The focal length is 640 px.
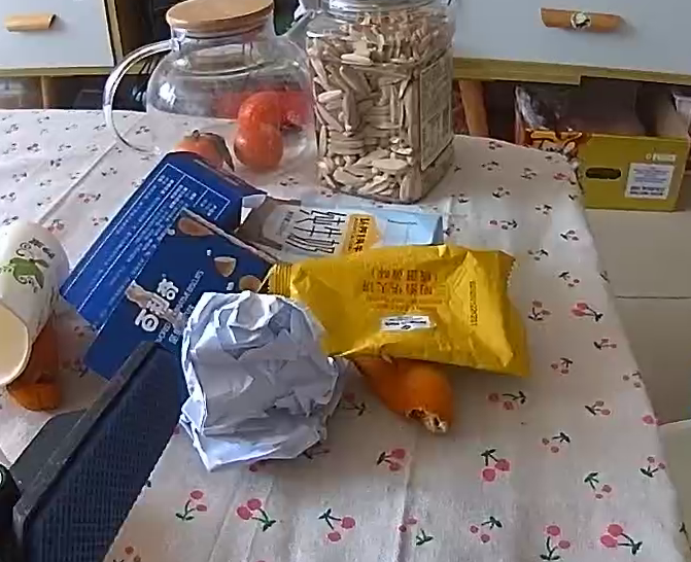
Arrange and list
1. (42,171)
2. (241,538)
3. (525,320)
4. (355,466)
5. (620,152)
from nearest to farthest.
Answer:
(241,538) < (355,466) < (525,320) < (42,171) < (620,152)

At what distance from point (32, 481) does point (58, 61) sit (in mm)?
1173

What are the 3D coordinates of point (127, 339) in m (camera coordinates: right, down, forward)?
(-0.103, 0.030, 0.287)

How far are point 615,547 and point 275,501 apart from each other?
5.75 inches

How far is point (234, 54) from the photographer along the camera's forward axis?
16.93 inches

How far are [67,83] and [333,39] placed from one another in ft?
3.08

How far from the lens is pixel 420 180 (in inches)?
17.05

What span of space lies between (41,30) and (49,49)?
0.134 ft

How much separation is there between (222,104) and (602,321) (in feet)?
0.98

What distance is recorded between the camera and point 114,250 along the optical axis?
32.4cm

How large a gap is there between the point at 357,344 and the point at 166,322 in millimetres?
91

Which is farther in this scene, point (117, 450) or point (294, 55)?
point (294, 55)

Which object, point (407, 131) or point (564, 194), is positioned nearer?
point (407, 131)

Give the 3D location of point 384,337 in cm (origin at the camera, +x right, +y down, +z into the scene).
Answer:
(1.8, 2.6, 29.8)

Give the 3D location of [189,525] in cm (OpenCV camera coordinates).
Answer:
(-7.0, 10.8, 26.0)

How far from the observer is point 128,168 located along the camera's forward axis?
1.625 ft

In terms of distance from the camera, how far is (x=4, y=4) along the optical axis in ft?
3.27

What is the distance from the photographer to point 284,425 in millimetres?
274

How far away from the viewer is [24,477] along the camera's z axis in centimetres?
8.1

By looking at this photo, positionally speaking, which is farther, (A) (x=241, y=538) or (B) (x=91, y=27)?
(B) (x=91, y=27)

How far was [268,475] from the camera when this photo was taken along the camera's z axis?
280 millimetres

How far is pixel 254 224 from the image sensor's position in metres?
0.38

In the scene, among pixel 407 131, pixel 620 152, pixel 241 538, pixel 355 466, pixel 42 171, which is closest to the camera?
pixel 241 538
